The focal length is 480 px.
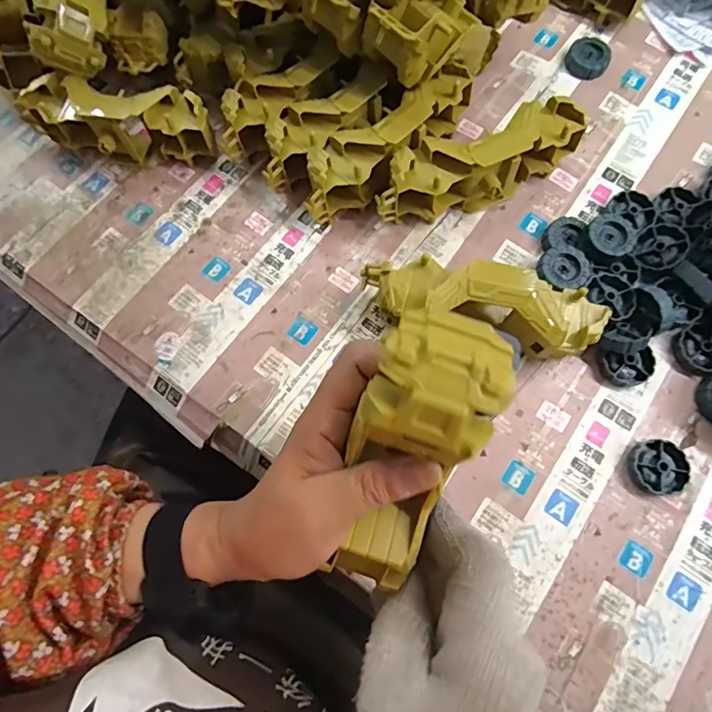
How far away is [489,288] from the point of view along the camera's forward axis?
1.110 ft

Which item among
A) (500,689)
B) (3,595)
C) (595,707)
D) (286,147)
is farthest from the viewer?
(286,147)

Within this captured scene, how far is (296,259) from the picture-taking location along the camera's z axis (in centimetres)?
41.2

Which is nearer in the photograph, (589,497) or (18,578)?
(18,578)

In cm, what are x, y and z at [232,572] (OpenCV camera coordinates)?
(-6.5, 11.5, 25.5)

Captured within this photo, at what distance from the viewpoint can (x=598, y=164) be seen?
0.43m

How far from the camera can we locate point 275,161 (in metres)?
0.39

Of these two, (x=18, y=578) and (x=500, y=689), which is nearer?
(x=500, y=689)

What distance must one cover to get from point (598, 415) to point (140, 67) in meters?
0.50

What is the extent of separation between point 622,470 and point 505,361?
0.750ft

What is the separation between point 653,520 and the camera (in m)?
0.35

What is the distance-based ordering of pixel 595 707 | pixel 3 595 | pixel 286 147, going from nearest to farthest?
pixel 3 595
pixel 595 707
pixel 286 147

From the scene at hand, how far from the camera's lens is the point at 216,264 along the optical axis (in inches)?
16.31

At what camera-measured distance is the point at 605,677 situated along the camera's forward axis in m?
0.32

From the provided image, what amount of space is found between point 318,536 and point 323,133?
31.5 cm

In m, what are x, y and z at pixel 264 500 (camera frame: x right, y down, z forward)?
(-0.046, 0.073, 0.242)

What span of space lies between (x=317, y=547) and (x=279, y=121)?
33.5 centimetres

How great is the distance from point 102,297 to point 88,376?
85.4 centimetres

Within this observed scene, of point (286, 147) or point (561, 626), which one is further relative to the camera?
point (286, 147)

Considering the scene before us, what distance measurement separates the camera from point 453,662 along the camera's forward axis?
21.4 centimetres

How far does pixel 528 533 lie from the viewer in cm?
34.5

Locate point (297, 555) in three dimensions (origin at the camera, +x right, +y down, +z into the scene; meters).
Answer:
(-0.029, 0.098, 0.235)

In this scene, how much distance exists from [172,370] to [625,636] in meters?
0.38
